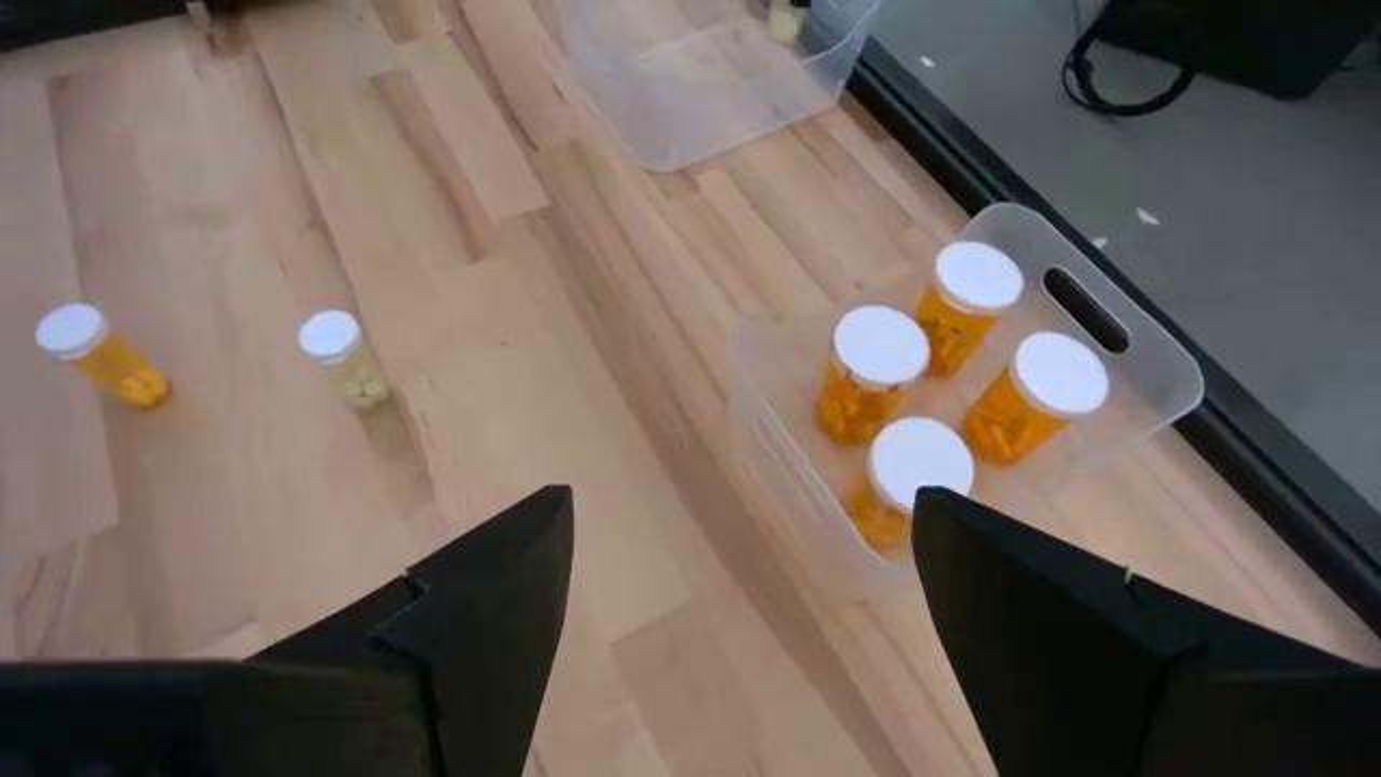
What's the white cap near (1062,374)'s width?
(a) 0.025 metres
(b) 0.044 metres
b
